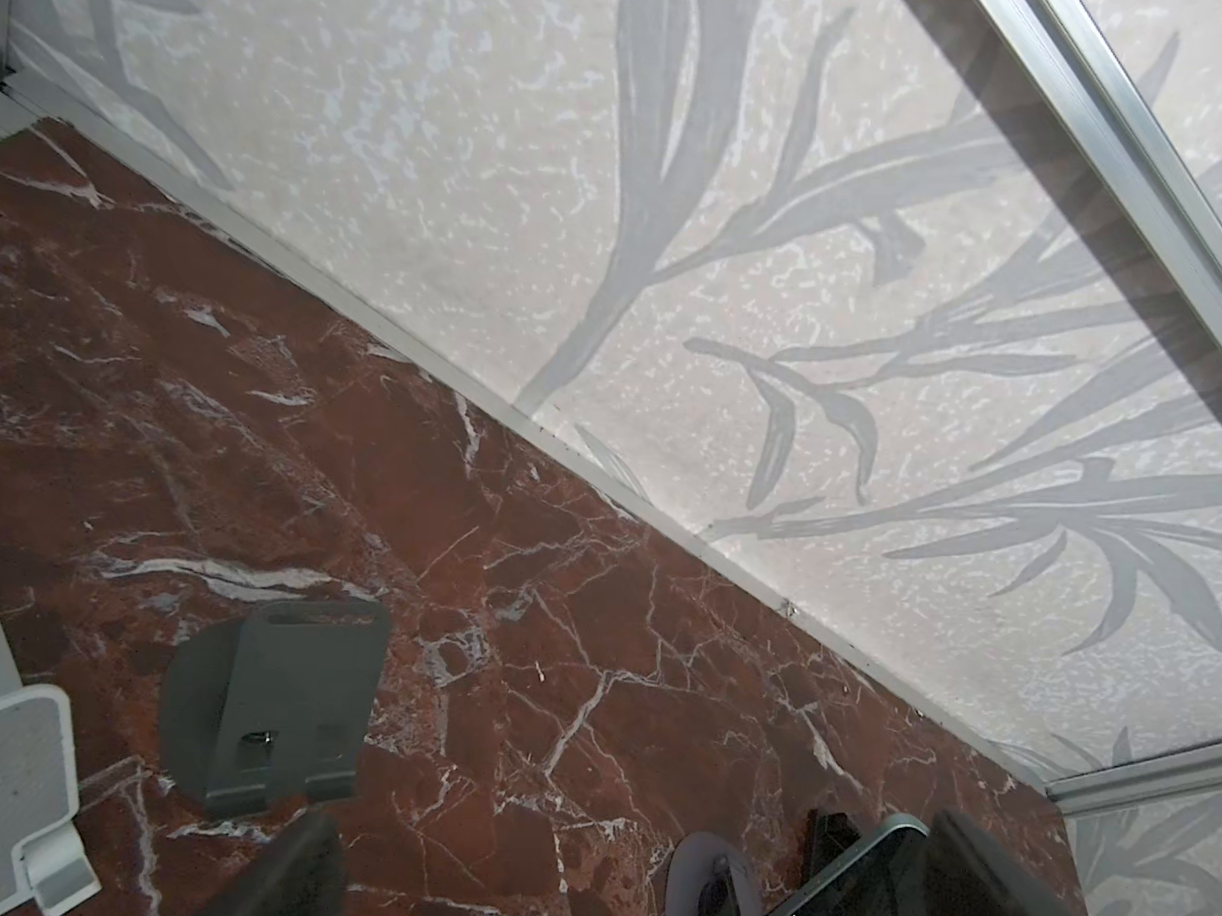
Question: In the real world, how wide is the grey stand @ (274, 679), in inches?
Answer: It's about 3.8 inches across.

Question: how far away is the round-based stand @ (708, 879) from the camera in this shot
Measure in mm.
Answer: Estimated at 437 millimetres.

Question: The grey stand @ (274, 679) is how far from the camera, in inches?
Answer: About 10.5 inches from the camera.

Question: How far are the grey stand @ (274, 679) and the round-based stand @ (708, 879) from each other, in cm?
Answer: It comes to 30.7 centimetres.

